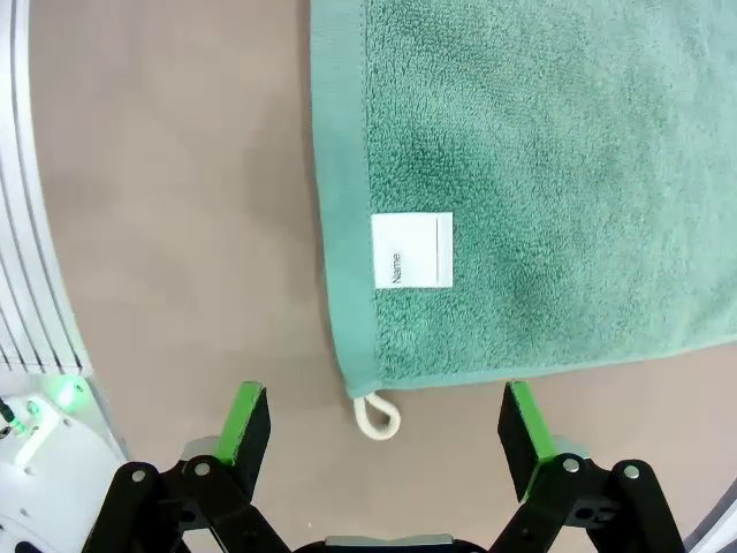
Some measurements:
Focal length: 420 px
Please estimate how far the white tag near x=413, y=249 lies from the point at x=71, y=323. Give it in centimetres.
~34.0 cm.
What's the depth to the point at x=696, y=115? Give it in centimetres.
~14.3 cm.
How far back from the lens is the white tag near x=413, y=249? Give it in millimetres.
~163 mm.
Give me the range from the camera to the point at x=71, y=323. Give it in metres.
~0.320 m.
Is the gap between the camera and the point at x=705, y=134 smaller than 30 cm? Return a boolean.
True
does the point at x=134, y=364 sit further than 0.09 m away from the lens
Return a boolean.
True
